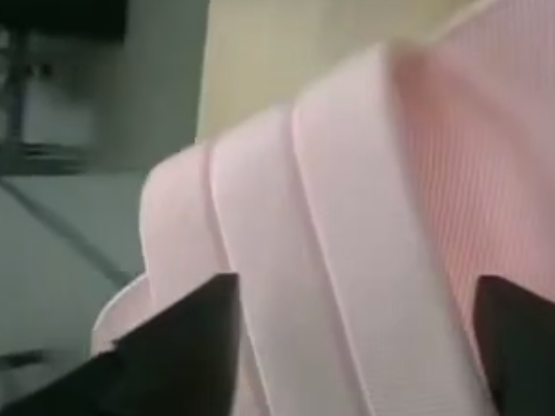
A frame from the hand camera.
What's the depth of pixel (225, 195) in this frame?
The depth is 13.7 cm.
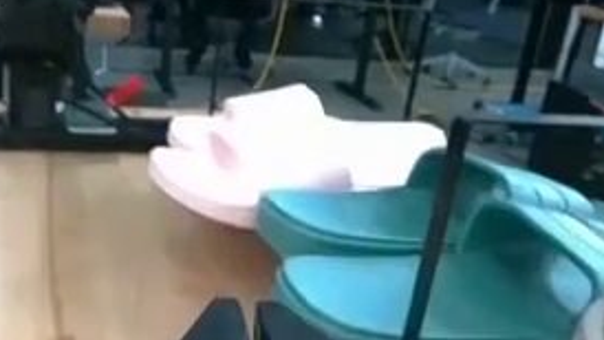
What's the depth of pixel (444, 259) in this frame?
The depth is 41.7 cm.
